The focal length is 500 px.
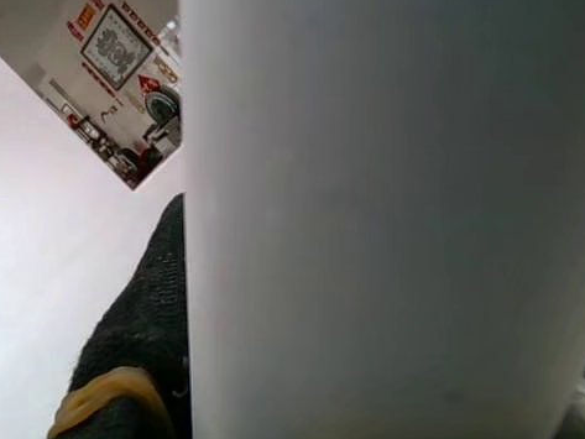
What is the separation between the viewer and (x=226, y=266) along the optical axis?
6.0 centimetres

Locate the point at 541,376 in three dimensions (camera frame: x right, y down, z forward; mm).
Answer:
(31, 19, 65)

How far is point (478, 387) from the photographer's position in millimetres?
64

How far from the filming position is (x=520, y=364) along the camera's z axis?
63mm

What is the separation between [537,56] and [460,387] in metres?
0.039

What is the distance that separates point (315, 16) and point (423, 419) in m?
0.050

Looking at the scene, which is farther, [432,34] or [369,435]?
[369,435]

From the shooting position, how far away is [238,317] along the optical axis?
0.062 meters

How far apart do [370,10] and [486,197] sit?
22mm

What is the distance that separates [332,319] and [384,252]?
10mm

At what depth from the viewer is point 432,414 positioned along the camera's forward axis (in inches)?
2.55

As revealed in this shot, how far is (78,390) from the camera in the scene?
0.214 feet

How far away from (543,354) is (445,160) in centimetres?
3.1

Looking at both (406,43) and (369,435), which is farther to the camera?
(369,435)

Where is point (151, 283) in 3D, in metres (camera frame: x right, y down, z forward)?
(-0.020, 0.009, 0.070)

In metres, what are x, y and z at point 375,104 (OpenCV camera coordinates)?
(0.008, -0.011, 0.047)

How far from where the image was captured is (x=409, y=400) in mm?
63

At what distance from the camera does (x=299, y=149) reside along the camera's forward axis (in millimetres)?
50

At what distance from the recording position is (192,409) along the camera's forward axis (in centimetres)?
6.8
